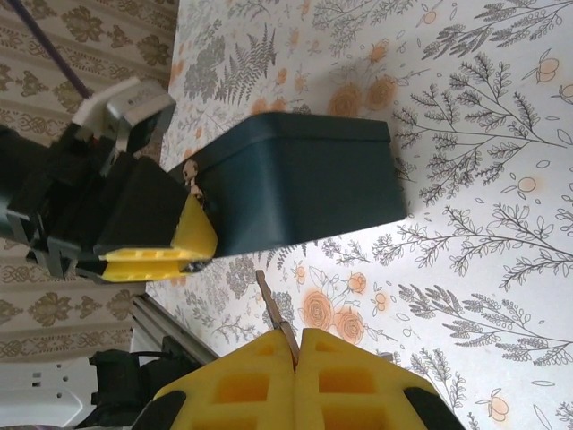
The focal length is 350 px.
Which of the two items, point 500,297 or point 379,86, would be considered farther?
point 379,86

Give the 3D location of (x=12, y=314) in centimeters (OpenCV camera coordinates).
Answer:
(-51.9, 18.7, 64.7)

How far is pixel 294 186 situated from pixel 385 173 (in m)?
0.089

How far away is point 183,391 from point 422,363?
22.8 centimetres

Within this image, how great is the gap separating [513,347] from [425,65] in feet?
0.664

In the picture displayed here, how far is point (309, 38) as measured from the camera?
37.5cm

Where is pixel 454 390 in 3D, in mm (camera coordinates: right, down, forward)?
(109, 115, 228)

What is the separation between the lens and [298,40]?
0.389 meters

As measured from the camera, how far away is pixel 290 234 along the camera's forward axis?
0.619ft

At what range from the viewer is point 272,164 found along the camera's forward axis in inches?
7.49

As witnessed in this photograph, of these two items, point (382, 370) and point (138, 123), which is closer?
point (382, 370)

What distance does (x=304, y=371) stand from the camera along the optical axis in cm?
6.9

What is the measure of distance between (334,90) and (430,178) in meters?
0.140

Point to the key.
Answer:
(274, 305)

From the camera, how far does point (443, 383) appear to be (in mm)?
233

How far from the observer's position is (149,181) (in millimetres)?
193

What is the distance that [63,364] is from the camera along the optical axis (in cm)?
41.0

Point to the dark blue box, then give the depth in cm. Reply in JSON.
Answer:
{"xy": [304, 179], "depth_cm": 19.8}
